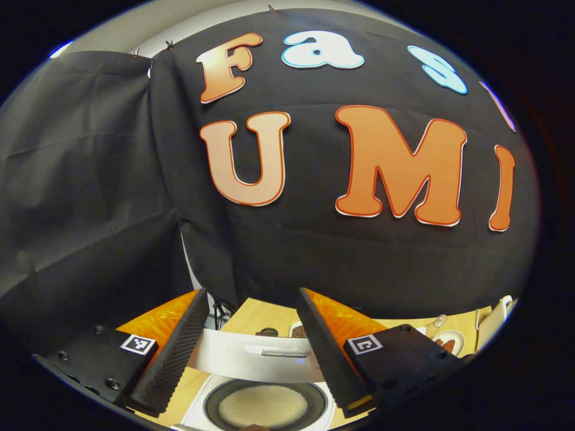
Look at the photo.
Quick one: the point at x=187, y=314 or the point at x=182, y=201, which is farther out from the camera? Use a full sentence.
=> For the point at x=182, y=201 versus the point at x=187, y=314, the deeper object is the point at x=182, y=201.
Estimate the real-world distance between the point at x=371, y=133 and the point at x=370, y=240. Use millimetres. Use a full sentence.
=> From the point at x=371, y=133 to the point at x=370, y=240 it is 304 mm.
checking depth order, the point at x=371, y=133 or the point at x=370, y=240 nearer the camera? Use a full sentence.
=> When the point at x=371, y=133 and the point at x=370, y=240 are compared by distance to the camera, the closer is the point at x=371, y=133.
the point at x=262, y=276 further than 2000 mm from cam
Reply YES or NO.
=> NO.
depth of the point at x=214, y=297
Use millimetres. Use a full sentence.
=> Relative to the camera, the point at x=214, y=297 sits at a depth of 954 mm.
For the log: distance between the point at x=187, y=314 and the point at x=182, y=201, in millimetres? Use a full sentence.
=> The actual distance between the point at x=187, y=314 and the point at x=182, y=201 is close to 770 mm.
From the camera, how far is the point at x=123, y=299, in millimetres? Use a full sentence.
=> Judging by eye, the point at x=123, y=299 is 459 mm from the camera.
